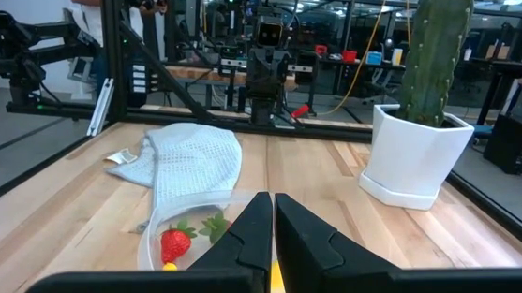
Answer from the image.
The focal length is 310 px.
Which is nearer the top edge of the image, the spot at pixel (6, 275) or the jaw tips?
The jaw tips are closer to the top edge than the spot at pixel (6, 275).
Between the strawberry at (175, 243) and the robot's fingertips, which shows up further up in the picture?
The robot's fingertips are further up in the picture.
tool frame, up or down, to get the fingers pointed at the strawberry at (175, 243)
It's down in the gripper's frame.
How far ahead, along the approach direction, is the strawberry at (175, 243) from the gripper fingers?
164 mm forward.
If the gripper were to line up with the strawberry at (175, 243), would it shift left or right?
I'd say left.
